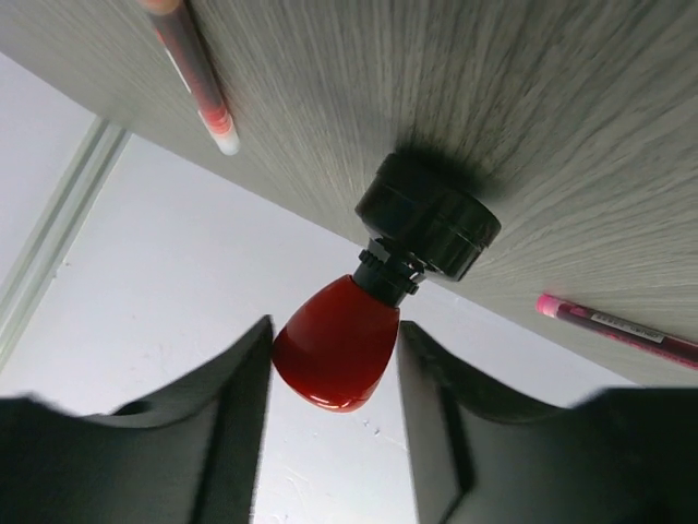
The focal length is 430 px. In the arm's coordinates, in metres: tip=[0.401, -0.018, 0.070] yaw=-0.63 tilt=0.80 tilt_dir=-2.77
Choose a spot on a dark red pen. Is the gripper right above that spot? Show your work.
Dark red pen: pixel (636, 335)
Where the gripper would land: (414, 181)
Offset right in the image ≈ 0.121 m
Offset up in the image ≈ -0.040 m
Image right, in the arm's axes = (cos(yaw), sin(yaw)) = (cos(-0.63), sin(-0.63)) = (0.808, -0.589)
Image up, in the arm's axes = (-sin(yaw), cos(yaw)) = (0.589, 0.808)
Move = offset right × image right + offset up × image up = 0.121 × (0.808, -0.589) + (-0.040) × (0.589, 0.808) = (0.074, -0.104) m
New position = tip + move = (0.401, -0.018) + (0.074, -0.104) = (0.475, -0.122) m
Distance to move = √(0.074² + (-0.104)²) = 0.128 m
Lined up (within 0.02 m)? 0.128 ≥ 0.02, so no
